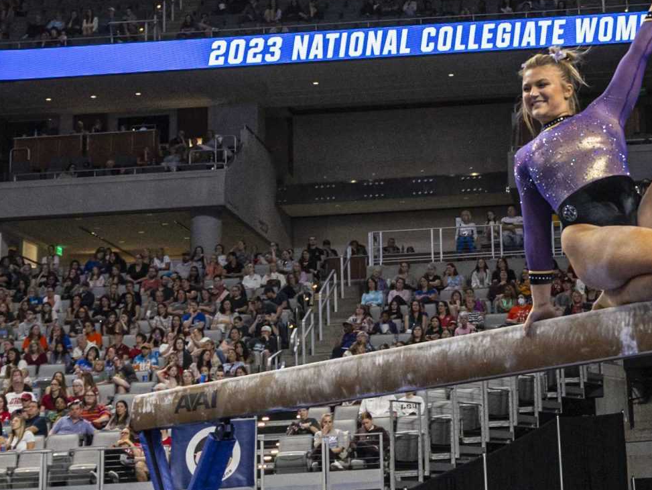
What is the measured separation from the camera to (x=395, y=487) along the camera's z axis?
535 inches

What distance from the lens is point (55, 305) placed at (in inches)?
886

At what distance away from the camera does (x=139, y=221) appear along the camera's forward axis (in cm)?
2925

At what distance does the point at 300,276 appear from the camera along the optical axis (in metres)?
23.1

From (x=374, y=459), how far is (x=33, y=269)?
40.3ft

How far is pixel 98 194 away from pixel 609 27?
10.2 metres

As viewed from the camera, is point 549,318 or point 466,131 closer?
point 549,318

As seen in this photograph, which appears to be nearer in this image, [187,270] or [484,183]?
[187,270]

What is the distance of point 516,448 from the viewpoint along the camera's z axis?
14752mm

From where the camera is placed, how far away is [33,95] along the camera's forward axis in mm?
28430

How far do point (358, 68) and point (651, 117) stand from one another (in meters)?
6.45

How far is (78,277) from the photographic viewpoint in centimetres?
2381

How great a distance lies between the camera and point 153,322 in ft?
66.7

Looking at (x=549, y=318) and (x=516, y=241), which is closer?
(x=549, y=318)

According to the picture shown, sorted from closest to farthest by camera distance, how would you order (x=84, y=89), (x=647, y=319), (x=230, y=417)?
(x=647, y=319)
(x=230, y=417)
(x=84, y=89)

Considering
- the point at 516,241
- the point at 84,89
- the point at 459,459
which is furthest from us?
the point at 84,89

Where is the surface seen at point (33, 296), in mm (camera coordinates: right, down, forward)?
(-4567, 776, 23372)

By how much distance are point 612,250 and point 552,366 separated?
0.48 m

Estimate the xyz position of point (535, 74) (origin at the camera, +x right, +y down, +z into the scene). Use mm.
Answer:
(708, -576, 4757)

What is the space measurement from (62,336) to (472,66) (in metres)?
9.76

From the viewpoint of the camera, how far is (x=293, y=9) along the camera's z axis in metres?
26.0

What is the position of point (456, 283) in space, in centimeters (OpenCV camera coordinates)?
(190, 56, 2074)

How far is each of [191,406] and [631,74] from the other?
7.04ft
